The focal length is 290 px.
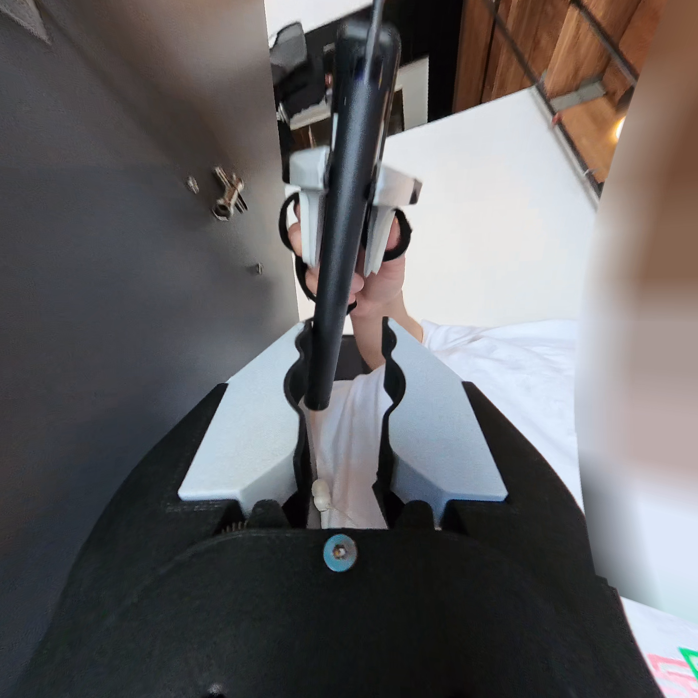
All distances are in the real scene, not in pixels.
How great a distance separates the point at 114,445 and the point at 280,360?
0.052 metres

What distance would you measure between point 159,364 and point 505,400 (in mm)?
278

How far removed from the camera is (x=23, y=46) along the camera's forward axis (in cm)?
8.2

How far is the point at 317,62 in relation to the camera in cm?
235.4

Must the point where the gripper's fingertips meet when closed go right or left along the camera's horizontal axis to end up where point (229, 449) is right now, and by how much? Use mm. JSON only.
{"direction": "left", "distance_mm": 29}

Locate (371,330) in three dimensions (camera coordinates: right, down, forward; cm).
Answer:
(2.5, -2.1, 32.3)

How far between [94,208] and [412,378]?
114 mm

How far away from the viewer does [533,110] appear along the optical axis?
267.0 cm

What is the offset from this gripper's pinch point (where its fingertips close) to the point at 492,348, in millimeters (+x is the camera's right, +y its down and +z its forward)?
(157, 13, 165)

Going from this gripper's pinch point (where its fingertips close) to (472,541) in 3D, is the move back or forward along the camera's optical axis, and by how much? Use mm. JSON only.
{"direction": "back", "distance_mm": 101}

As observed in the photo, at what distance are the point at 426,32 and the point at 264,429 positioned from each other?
5989 mm

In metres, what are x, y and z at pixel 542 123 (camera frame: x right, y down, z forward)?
(1.719, -2.010, 2.605)

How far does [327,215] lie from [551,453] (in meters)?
0.256

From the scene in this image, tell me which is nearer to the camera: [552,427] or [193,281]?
[193,281]

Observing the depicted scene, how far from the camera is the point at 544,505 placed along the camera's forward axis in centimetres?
6.0

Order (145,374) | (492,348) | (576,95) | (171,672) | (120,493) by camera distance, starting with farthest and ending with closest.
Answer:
(576,95), (492,348), (145,374), (120,493), (171,672)

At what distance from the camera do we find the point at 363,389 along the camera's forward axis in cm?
27.3

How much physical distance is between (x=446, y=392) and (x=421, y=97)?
6.377 meters

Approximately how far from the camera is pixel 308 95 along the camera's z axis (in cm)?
254.0

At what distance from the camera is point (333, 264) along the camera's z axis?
5.12 inches

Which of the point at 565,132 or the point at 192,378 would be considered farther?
the point at 565,132

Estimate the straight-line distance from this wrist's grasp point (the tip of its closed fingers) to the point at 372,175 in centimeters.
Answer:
6.7

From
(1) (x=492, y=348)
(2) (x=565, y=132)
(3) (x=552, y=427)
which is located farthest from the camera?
(2) (x=565, y=132)

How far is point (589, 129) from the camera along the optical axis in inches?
99.46

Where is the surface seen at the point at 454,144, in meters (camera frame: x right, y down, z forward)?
(0.992, -1.932, 2.762)

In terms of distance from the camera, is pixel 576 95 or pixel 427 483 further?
pixel 576 95

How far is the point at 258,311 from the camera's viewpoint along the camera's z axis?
191 millimetres
